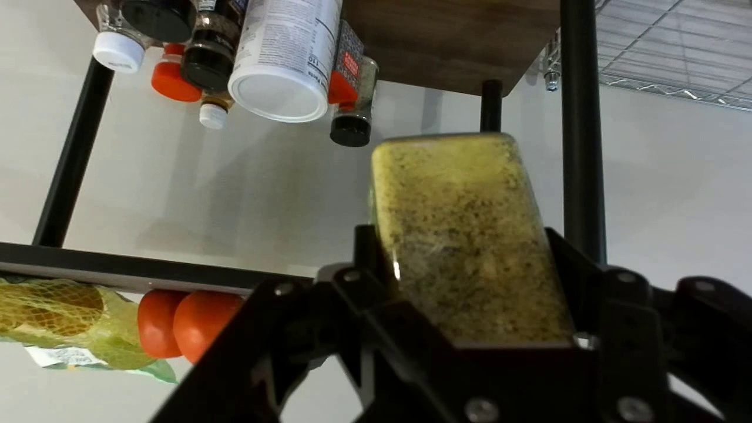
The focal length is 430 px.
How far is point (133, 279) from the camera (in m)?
0.290
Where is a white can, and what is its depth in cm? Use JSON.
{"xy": [278, 87], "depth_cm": 43.5}
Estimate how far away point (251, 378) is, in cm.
8.4
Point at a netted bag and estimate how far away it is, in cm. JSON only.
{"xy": [61, 313], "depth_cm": 36.4}
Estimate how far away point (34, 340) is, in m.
0.357
